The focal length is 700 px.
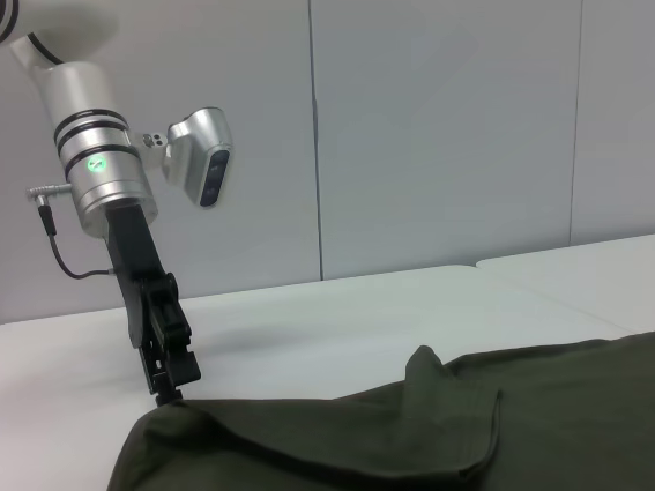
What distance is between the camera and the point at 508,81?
936 millimetres

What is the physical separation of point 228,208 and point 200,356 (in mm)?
234

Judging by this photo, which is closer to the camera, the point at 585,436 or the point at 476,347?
the point at 585,436

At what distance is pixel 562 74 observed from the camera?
3.156 ft

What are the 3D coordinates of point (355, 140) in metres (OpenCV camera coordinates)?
(0.035, -0.132, 0.879)

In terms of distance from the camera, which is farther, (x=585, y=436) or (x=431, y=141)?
(x=431, y=141)

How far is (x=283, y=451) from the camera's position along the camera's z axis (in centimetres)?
45.8

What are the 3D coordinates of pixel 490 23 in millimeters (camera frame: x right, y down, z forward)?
(210, -287, 908)

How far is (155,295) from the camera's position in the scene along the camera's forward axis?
1.673 feet

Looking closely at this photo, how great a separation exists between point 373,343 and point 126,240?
0.27 meters

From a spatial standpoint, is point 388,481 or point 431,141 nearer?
point 388,481

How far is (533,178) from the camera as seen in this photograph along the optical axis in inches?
38.73

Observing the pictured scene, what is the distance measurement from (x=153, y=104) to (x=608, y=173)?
0.65m

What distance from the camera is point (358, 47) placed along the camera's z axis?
854mm

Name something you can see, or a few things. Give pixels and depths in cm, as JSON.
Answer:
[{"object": "shirt", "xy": [430, 460], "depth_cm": 44.5}, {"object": "pale panelled wall", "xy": [453, 112], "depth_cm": 91.8}]

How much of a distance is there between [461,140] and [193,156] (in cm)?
46.0

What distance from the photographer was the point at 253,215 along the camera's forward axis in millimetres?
855

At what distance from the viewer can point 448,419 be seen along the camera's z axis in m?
0.49
